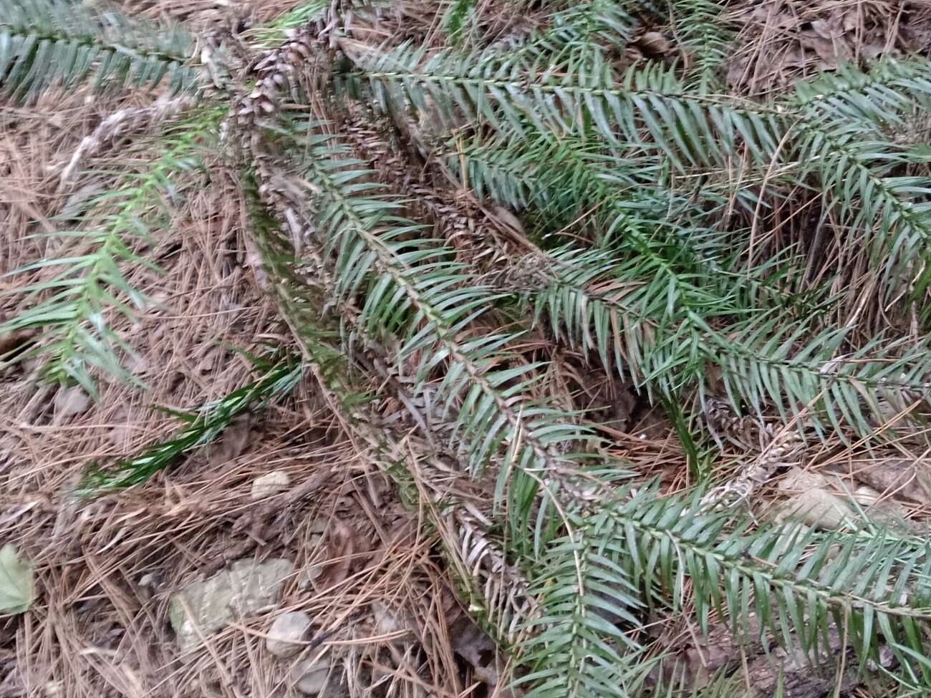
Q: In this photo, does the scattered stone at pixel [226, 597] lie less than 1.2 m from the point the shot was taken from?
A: yes
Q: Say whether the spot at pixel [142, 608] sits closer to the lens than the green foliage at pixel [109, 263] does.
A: no
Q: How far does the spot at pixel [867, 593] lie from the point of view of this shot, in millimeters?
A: 500 mm
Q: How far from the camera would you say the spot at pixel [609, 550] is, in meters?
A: 0.548 m
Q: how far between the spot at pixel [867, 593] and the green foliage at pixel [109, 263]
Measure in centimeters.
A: 42.2 cm
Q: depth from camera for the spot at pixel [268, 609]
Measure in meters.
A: 0.633 m
